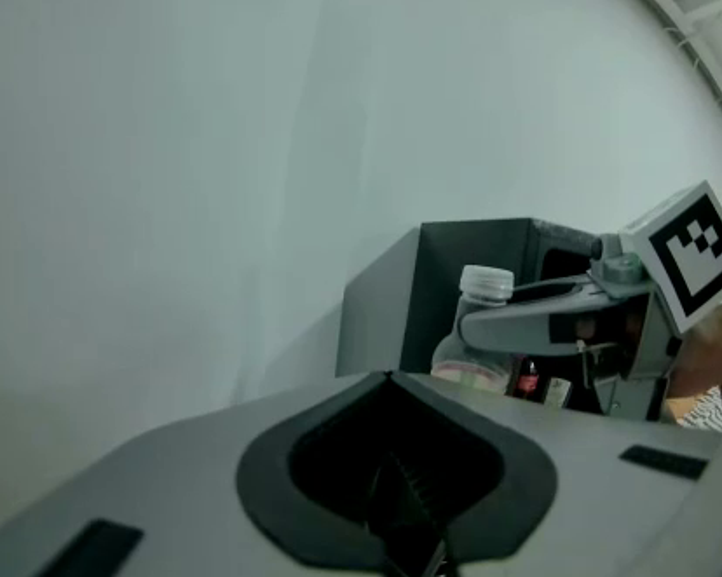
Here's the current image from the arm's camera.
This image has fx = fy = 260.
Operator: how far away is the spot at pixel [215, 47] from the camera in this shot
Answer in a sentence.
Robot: The camera depth at the spot at pixel [215, 47] is 38.0 cm.
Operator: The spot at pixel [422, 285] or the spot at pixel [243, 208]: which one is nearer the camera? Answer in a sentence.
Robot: Measured from the camera, the closer of the spot at pixel [422, 285] and the spot at pixel [243, 208] is the spot at pixel [243, 208].
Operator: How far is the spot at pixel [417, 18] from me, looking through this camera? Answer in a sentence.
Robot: The spot at pixel [417, 18] appears at a camera distance of 47.2 cm.
